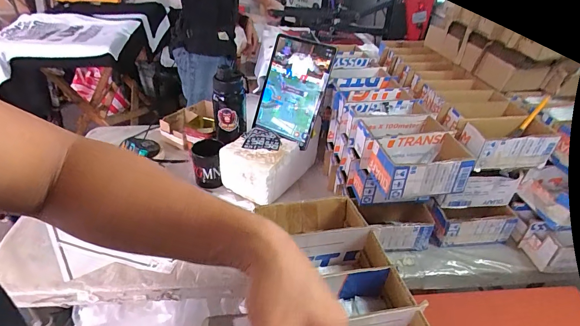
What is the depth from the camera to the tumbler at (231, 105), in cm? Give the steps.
Edge pixels: (226, 65), (225, 144)
Real size parallel to the image plane ≈ 19.0 cm
Apparent size = √((226 − 225)² + (144 − 65)²) = 79 px
Focal length ≈ 350 px
Distance = focal length × real size / apparent size = 350 × 19.0 / 79 = 84.2 cm
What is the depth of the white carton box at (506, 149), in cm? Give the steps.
Edge pixels: (458, 139), (560, 137)
Real size parallel to the image plane ≈ 20.3 cm
Apparent size = √((560 − 458)² + (139 − 137)²) = 102 px
Distance = focal length × real size / apparent size = 350 × 20.3 / 102 = 69.7 cm
